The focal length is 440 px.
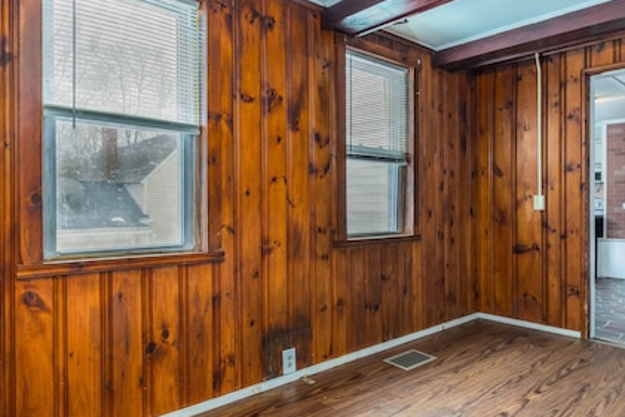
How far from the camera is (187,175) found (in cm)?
249

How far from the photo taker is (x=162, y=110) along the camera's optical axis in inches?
91.8

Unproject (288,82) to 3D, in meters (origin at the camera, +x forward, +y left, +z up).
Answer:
(2.90, 0.16, 0.84)

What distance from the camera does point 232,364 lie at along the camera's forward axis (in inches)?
105

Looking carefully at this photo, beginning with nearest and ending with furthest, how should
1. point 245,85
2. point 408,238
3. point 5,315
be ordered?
point 5,315
point 245,85
point 408,238

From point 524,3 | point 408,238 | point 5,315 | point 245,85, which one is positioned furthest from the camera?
point 408,238

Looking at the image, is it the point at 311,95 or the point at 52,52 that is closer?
the point at 52,52

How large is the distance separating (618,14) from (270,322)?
10.1 feet

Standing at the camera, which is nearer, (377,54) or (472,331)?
(377,54)

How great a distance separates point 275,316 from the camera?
2890mm

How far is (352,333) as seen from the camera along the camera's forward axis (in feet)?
11.2

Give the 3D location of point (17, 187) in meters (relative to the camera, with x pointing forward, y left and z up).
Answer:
(1.87, 1.31, 0.09)

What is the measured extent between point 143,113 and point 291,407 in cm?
187

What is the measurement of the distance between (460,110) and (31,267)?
3877 mm

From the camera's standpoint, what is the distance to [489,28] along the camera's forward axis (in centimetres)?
363

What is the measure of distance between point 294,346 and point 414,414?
831 millimetres

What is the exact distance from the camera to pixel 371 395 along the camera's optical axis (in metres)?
2.85

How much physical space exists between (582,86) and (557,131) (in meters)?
0.41

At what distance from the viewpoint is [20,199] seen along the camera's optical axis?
1.88m

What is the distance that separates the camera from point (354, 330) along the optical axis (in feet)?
11.2

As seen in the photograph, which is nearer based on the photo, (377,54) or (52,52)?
(52,52)

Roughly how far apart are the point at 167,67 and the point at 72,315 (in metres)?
1.36

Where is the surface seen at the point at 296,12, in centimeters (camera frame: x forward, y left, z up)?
(292, 12, 133)
